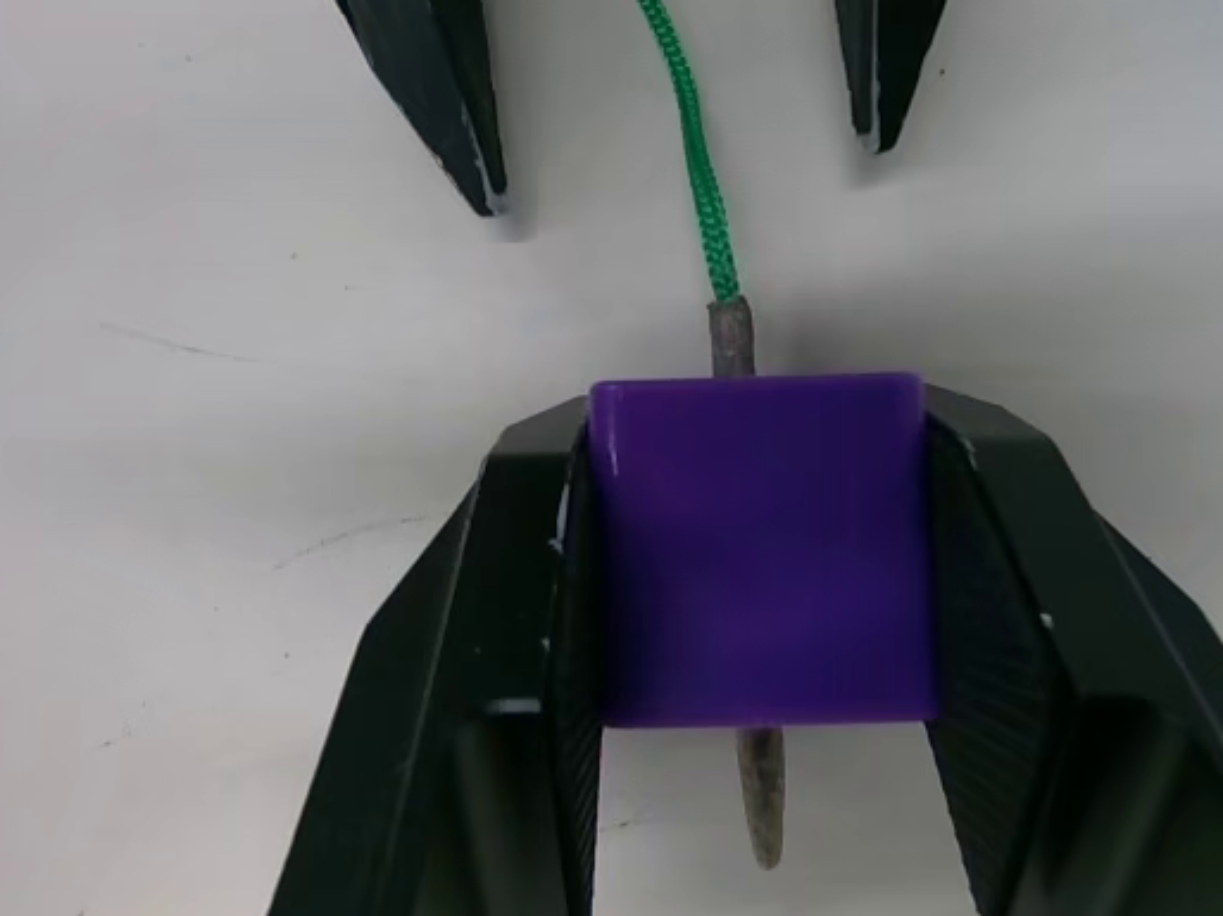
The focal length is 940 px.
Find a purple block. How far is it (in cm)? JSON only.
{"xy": [764, 498], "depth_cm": 7.6}
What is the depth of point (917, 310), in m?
0.104
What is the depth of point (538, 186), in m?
0.109
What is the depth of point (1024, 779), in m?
0.062
